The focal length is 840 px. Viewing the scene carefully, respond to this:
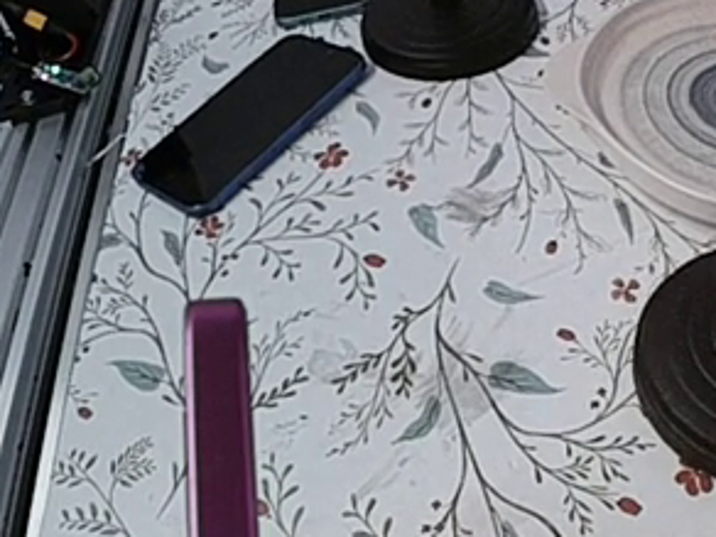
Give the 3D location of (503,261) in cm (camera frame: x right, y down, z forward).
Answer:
(6.8, -0.3, 38.6)

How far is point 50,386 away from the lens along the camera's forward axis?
39.5cm

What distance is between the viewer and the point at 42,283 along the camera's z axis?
1.443 ft

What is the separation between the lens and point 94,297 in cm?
42.3

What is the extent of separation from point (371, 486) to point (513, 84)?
0.250 meters

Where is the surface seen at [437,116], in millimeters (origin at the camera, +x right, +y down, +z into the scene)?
(45, -84, 461)

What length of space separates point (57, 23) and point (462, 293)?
14.43 inches

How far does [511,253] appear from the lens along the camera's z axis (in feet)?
1.274

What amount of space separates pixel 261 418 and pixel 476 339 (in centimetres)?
9.9

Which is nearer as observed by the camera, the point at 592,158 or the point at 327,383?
the point at 327,383

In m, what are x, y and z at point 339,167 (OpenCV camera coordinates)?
(-0.010, -0.054, 0.449)

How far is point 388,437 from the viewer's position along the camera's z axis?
1.112ft

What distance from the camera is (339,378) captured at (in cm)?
36.2

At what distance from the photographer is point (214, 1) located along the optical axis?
1.955ft

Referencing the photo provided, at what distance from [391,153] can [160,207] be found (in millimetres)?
132

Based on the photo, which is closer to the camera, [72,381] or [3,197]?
[72,381]

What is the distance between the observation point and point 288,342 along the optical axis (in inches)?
15.00

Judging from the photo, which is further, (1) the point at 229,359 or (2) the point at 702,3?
(2) the point at 702,3

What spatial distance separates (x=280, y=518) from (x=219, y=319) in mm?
245

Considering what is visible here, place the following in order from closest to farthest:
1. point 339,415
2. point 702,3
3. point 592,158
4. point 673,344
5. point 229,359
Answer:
point 229,359, point 673,344, point 339,415, point 592,158, point 702,3

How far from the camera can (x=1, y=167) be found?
51.8 centimetres

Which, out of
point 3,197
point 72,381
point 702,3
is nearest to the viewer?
point 72,381

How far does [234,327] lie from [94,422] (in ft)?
0.988
